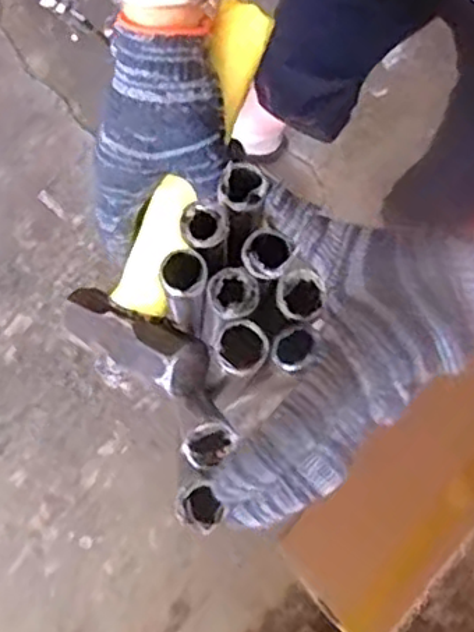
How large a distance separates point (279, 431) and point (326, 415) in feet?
0.071

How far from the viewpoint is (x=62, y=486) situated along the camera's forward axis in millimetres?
1156

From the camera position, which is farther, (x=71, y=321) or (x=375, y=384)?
(x=71, y=321)

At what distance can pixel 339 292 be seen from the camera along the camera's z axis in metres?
0.358

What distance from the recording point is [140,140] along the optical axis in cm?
41.8

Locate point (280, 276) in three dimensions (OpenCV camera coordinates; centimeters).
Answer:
(2.0, -1.9, 37.1)

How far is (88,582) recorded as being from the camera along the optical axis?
114.3cm

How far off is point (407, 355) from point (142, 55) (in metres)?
0.204

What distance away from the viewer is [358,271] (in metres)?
0.358

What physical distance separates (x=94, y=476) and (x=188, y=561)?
0.179m

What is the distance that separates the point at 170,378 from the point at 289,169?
85.5 centimetres

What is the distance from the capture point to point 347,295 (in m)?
0.356

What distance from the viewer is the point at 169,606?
3.738ft

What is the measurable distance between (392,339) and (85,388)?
890mm

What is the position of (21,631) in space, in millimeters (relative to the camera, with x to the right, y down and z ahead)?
(-301, 431, 1129)

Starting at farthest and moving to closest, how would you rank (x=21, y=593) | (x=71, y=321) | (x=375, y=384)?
1. (x=21, y=593)
2. (x=71, y=321)
3. (x=375, y=384)

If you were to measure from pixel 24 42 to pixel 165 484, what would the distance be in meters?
0.739

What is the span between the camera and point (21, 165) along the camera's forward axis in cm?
122.7

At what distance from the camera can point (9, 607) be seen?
112.9 cm

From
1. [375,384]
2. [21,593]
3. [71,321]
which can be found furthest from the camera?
[21,593]

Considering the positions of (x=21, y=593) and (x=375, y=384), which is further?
(x=21, y=593)

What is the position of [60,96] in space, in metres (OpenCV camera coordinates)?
(-0.294, -0.365, 1.241)
